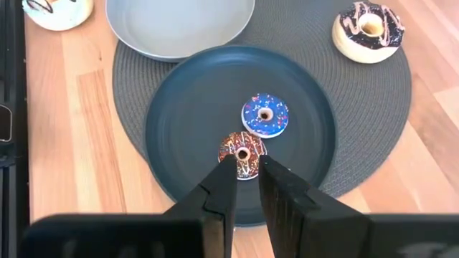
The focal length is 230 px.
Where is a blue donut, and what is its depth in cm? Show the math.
Pixel: (265, 110)
Edge pixels: (244, 105), (285, 125)
Apparent span = √((285 − 244)² + (125 − 105)²) = 46 px
True span ≈ 4.9 cm
Distance = focal length × true span ÷ apparent span = 230 × 4.9 ÷ 46 = 24.5 cm
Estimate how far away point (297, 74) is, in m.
0.265
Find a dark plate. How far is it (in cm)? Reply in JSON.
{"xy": [206, 89], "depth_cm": 26.8}
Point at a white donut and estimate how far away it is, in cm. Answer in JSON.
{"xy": [58, 14], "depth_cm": 30.1}
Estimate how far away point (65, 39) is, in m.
0.315
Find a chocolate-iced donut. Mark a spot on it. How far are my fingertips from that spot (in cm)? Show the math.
Where the fingertips would meet: pixel (252, 169), depth ≈ 10.9 cm
Chocolate-iced donut: pixel (368, 29), depth ≈ 27.7 cm
Ahead = object depth − fingertip depth = 27.7 − 10.9 = 16.8 cm
Right of the fingertips ≈ 15.7 cm
Down from the fingertips ≈ -13.9 cm
Distance = √(ahead² + right² + down²) = √(16.8² + 15.7² + (-13.9)²) = 26.9 cm
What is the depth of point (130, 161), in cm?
25.4
